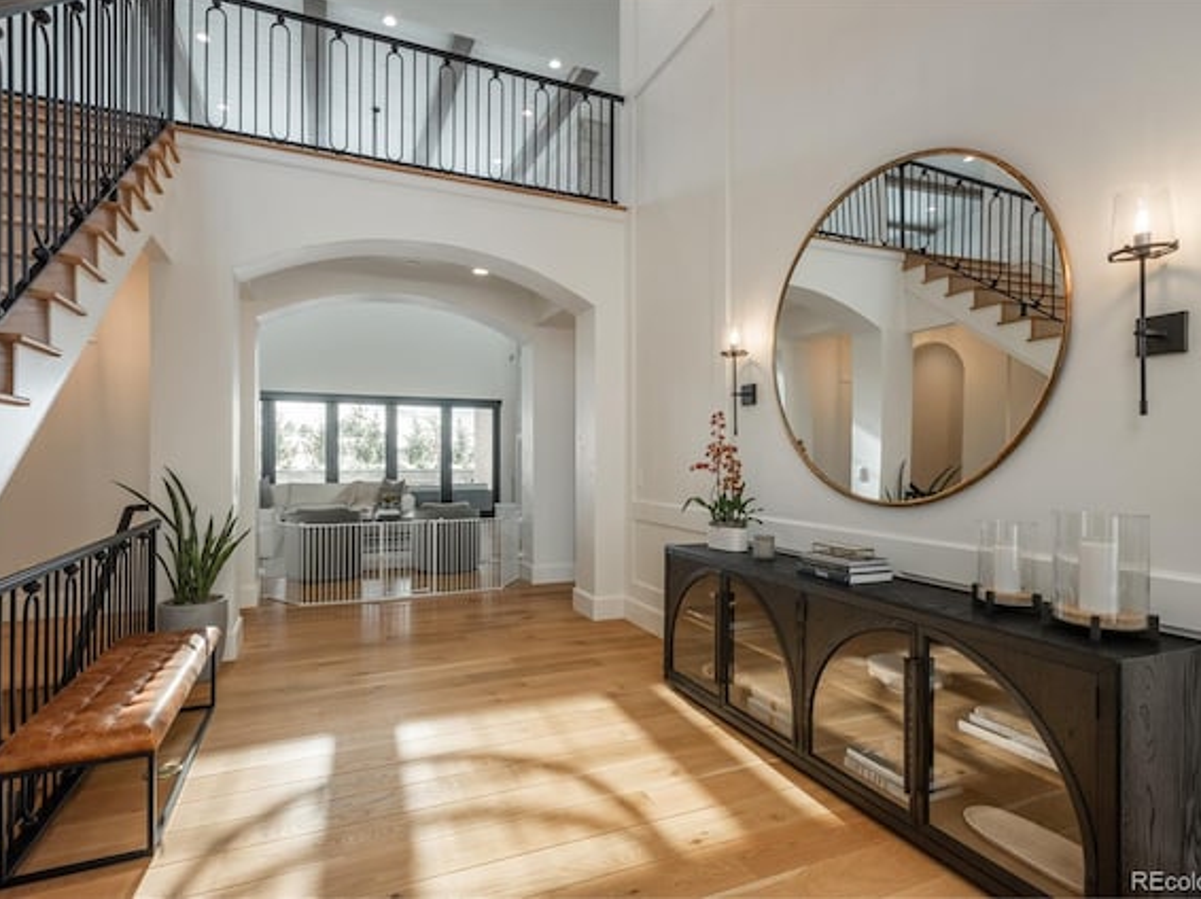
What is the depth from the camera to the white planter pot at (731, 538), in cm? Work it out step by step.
Edges: (707, 537), (750, 541)
Real size across the line of sight ≈ 22.0 cm
Size in the image = √((750 − 707)² + (541 − 537)²) = 43 px
Focal length ≈ 650 px
Depth = focal length × real size / size in the image = 650 × 22.0 / 43 = 332.6 cm
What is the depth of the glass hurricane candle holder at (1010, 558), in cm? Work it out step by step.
Edges: (1006, 520), (1006, 606)
Real size across the line of sight ≈ 27.0 cm
Size in the image = 606 − 520 = 86 px
Depth = focal length × real size / size in the image = 650 × 27.0 / 86 = 204.1 cm
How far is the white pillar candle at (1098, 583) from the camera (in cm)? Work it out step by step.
Edges: (1097, 540), (1097, 616)
Real size across the line of sight ≈ 20.8 cm
Size in the image = 616 − 540 = 76 px
Depth = focal length × real size / size in the image = 650 × 20.8 / 76 = 177.9 cm
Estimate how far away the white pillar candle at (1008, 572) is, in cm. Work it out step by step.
Edges: (1006, 543), (1005, 593)
Real size across the line of sight ≈ 15.7 cm
Size in the image = √((1006 − 1005)² + (593 − 543)²) = 50 px
Depth = focal length × real size / size in the image = 650 × 15.7 / 50 = 204.1 cm
